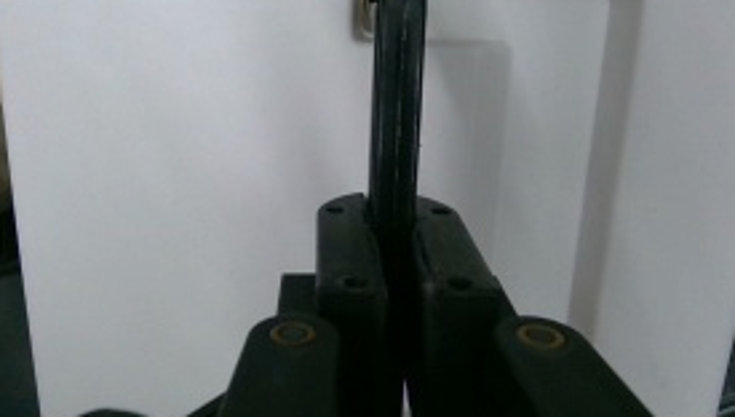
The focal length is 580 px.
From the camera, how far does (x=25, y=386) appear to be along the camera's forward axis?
29.7 cm

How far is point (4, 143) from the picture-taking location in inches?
15.51

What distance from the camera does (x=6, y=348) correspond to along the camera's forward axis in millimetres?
292

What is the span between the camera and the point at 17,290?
290mm

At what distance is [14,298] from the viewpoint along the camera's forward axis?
29.0 cm

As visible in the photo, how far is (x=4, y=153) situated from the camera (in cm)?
40.0
